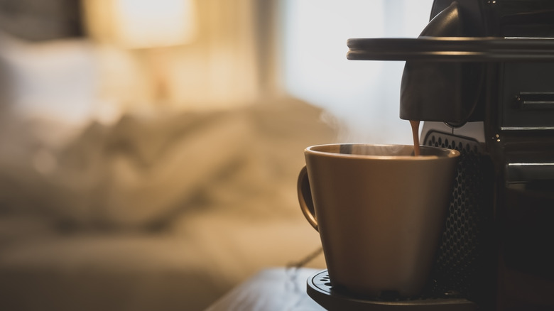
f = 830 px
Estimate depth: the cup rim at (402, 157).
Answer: 17.4 inches.
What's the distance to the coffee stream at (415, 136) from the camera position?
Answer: 19.6 inches.
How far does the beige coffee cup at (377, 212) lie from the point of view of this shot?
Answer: 17.6 inches.
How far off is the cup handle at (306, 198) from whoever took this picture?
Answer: 20.6 inches.
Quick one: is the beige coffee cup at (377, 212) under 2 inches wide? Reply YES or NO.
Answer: NO.
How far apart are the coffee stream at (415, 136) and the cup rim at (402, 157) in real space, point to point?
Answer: 2.3 inches.
